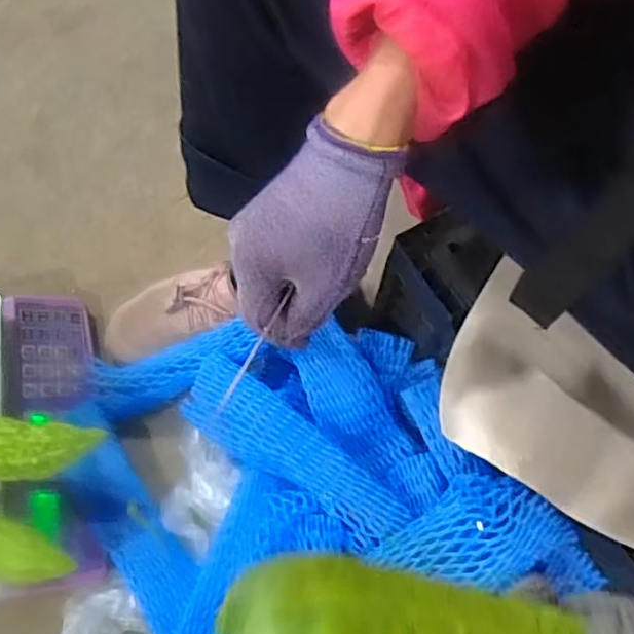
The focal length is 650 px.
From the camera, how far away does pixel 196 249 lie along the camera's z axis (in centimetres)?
74.9

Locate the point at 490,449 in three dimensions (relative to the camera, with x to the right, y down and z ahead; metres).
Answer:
(0.110, 0.084, 0.445)

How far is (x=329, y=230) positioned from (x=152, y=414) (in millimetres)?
412

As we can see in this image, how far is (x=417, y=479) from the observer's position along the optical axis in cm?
54.7

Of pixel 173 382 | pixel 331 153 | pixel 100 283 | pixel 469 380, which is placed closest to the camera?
pixel 331 153

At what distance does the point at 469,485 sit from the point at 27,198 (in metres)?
0.57

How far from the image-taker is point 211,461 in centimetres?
61.1

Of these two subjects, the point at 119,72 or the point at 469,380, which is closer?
the point at 469,380

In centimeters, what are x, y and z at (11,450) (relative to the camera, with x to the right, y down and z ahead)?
(-24.1, 10.4, 50.2)

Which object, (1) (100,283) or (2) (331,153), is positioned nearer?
(2) (331,153)

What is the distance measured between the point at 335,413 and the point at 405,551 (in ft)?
0.44

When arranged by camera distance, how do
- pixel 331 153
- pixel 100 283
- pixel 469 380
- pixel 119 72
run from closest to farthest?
pixel 331 153 < pixel 469 380 < pixel 100 283 < pixel 119 72

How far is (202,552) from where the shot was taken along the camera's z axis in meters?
0.59

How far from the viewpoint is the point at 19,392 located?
60.0cm

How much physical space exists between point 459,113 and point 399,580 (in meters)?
0.22

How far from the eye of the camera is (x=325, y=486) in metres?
0.55

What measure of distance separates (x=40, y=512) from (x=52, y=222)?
327 millimetres

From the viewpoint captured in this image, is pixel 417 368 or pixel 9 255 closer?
pixel 417 368

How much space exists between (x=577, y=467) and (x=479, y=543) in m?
0.08

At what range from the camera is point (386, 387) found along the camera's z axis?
601 mm

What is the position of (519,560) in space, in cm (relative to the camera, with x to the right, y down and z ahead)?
(13.2, 16.0, 46.7)

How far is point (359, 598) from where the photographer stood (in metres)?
0.18

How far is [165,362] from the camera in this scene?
0.61 metres
